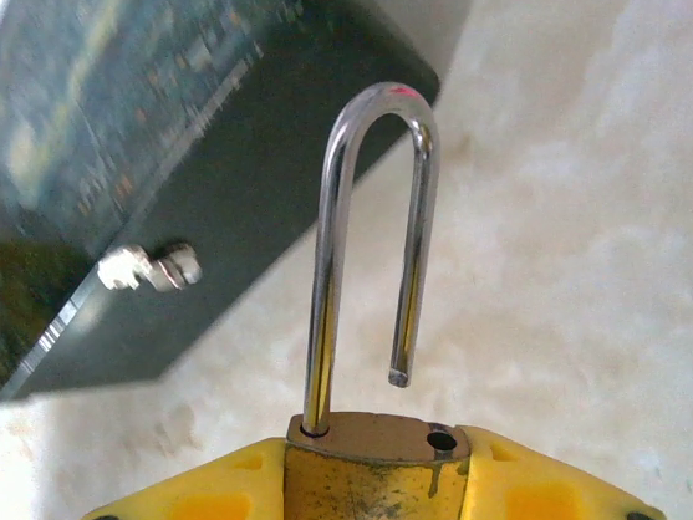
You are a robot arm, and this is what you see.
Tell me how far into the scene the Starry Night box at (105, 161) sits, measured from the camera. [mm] 182
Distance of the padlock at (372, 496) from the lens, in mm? 76
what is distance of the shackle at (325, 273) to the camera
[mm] 79
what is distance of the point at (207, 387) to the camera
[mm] 268
